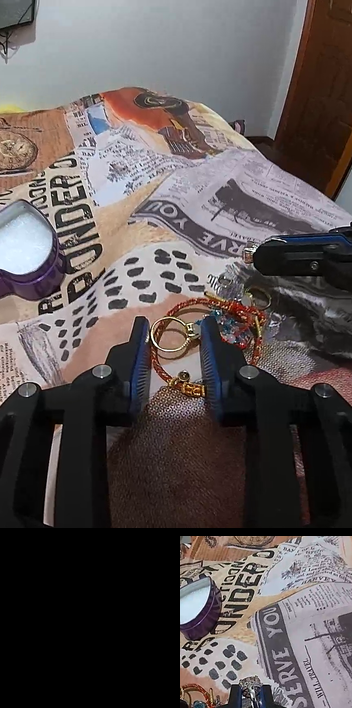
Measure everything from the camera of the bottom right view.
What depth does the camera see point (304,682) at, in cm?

Approximately 14.8 centimetres.

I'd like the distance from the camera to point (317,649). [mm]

Estimated at 175 millimetres.

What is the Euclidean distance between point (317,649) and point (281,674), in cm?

Approximately 4.3 centimetres.

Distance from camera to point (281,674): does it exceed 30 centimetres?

no

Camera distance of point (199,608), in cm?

Maybe 26.6 centimetres.

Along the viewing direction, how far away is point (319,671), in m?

I'd estimate 0.155 metres.

